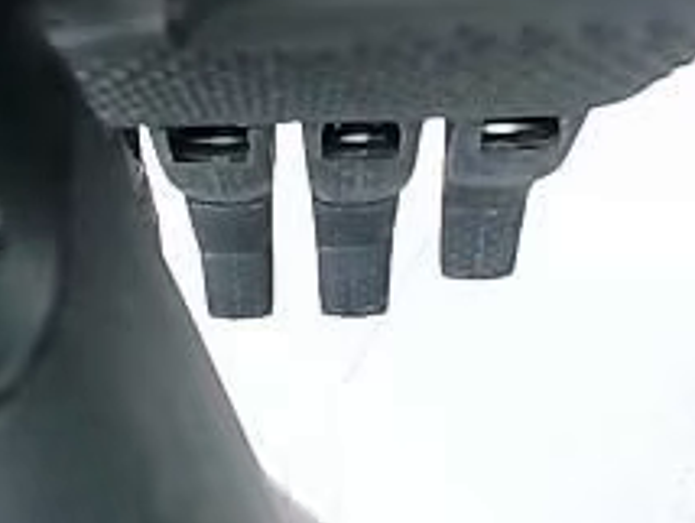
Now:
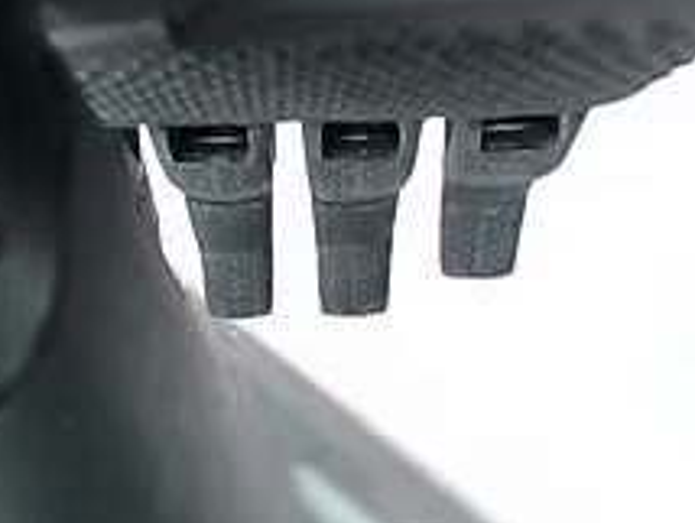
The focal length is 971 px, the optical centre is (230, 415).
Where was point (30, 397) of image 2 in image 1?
on the gripper
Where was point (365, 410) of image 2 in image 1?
hidden
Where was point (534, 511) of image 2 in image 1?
[315, 486]
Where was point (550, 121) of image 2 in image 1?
on the gripper
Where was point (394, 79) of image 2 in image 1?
on the gripper
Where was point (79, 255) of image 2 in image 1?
on the gripper
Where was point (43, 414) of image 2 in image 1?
on the gripper
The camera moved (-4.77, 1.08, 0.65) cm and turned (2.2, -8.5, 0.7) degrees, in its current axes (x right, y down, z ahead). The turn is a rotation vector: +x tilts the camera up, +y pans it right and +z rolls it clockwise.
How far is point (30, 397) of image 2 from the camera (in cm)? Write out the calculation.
Same point in image 1: it moves with the camera, so can't triangulate
Estimated depth ≈ 6.2 cm
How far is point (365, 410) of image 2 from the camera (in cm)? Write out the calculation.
Same point in image 1: hidden, so can't triangulate
Estimated depth ≈ 77.8 cm
